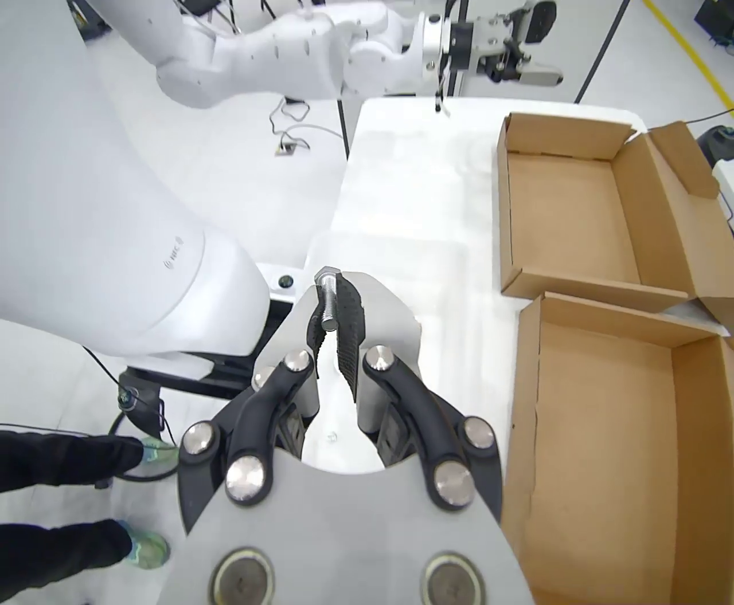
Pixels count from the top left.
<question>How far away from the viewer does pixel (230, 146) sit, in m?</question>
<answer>1.690 m</answer>
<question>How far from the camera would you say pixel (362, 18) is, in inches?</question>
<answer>12.5 in</answer>
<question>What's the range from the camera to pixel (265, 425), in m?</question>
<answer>0.069 m</answer>
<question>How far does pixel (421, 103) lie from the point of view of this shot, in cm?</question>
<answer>57.1 cm</answer>
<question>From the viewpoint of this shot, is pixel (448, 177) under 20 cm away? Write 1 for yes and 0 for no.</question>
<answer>0</answer>
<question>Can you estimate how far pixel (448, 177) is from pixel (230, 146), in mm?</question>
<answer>1673 mm</answer>
